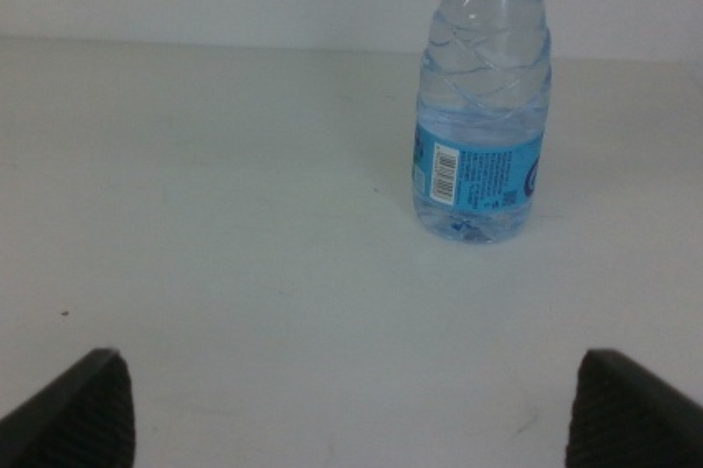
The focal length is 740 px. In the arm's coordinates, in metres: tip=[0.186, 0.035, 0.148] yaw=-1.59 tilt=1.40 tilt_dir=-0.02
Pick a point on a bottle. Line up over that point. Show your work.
Bottle: pixel (483, 101)
Going straight down, the gripper lands: below the picture
Offset right in the picture ~ 0.069 m
Offset up in the picture ~ 0.231 m
Picture right, in the arm's axes = (cos(yaw), sin(yaw)) = (cos(-1.59), sin(-1.59)) = (-0.019, -1.000)
Picture up, in the arm's axes = (-sin(yaw), cos(yaw)) = (1.000, -0.019)
Move = offset right * picture right + offset up * picture up = 0.069 * (-0.019, -1.000) + 0.231 * (1.000, -0.019) = (0.230, -0.073) m
New position = tip + move = (0.186, 0.035) + (0.230, -0.073) = (0.416, -0.038) m
Length of the move = sqrt(0.230**2 + (-0.073)**2) = 0.241 m
Lined up before the move (within 0.02 m)? 0.241 >= 0.02, so no
